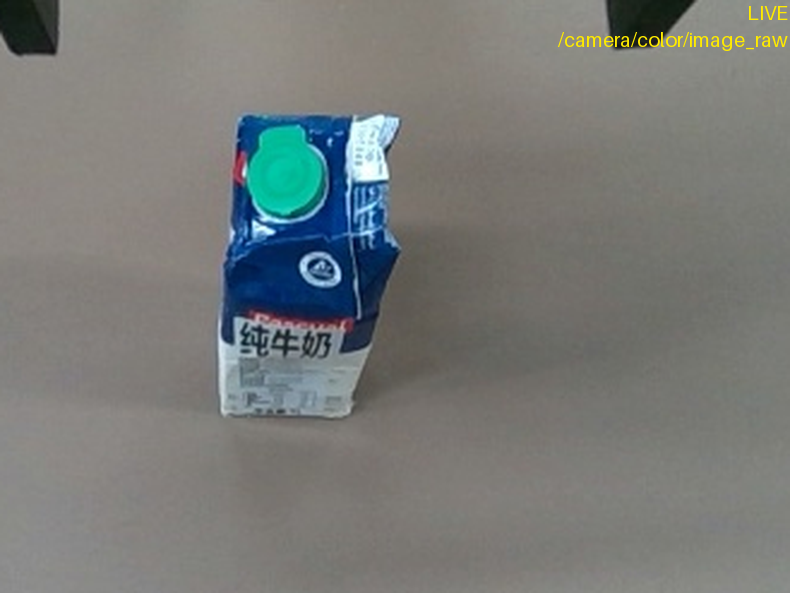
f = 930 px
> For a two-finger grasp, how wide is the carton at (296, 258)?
~2.7 inches
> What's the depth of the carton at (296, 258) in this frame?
~14.8 inches
